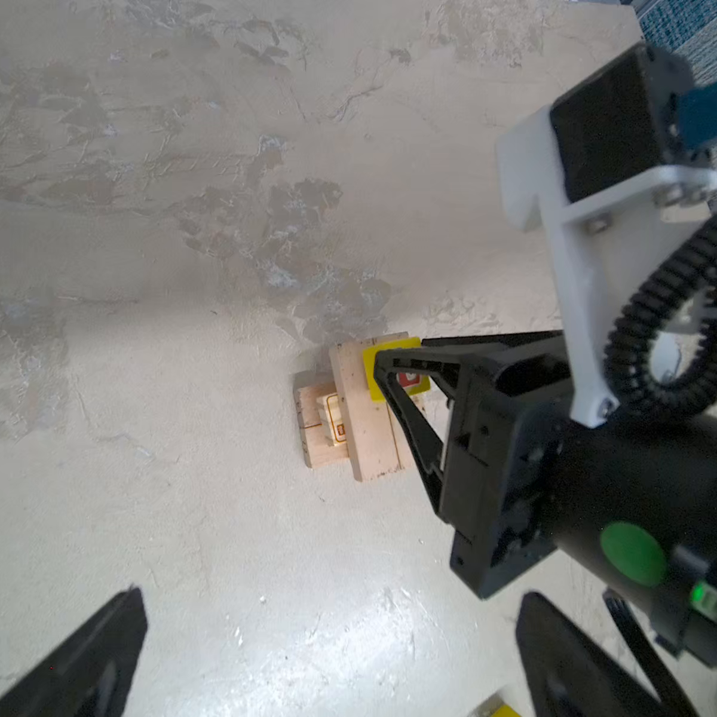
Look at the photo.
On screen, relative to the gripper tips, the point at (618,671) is lower.
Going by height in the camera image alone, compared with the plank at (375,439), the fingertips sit lower.
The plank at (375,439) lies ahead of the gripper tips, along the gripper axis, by 123 mm.
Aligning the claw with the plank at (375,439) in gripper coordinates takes 28 mm to the right and 62 mm down.
